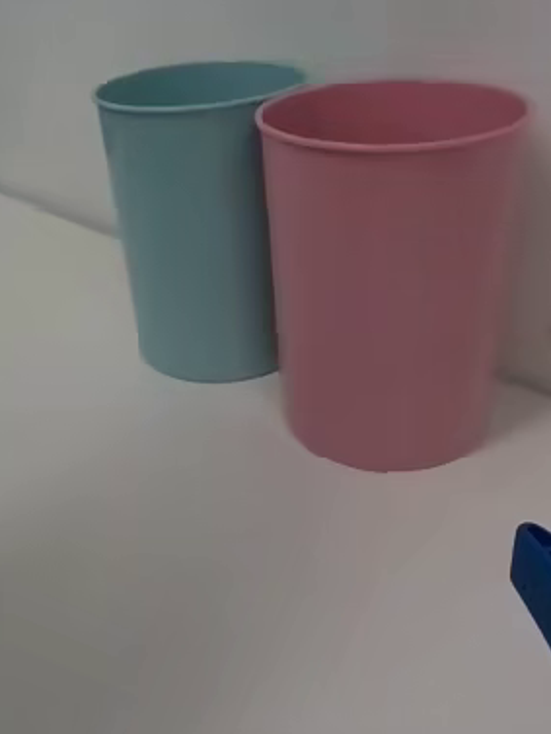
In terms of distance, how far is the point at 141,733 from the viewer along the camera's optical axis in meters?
0.362

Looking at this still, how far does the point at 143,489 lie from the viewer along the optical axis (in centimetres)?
50.9

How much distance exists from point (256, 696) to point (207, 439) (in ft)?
0.694

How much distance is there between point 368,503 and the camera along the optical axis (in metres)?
0.492

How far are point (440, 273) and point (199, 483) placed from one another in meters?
0.208

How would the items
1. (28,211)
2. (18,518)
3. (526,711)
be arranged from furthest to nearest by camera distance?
1. (28,211)
2. (18,518)
3. (526,711)

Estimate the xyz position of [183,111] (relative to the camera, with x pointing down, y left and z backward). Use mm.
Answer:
(-167, 60, -492)

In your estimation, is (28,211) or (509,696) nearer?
(509,696)

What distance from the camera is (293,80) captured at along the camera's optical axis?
58.8 centimetres

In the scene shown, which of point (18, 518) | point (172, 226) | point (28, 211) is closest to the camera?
point (18, 518)

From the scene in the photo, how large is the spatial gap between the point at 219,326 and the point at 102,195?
1.244 ft

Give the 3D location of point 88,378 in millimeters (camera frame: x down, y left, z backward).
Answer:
(9, 155, -628)

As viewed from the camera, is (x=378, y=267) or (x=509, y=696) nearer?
(x=509, y=696)

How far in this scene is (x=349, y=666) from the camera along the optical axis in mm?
390

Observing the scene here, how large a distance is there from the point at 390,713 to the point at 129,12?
641 millimetres

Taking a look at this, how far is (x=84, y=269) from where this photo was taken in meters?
0.814

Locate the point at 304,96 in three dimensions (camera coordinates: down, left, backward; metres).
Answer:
(-0.183, -0.019, -0.512)

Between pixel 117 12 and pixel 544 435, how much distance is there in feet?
1.804

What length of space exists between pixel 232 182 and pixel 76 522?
24.9cm

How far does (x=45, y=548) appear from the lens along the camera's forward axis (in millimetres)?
465

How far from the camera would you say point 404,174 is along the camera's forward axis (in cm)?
40.2

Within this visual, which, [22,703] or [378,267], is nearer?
[22,703]

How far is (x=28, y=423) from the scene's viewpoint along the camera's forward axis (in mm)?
577
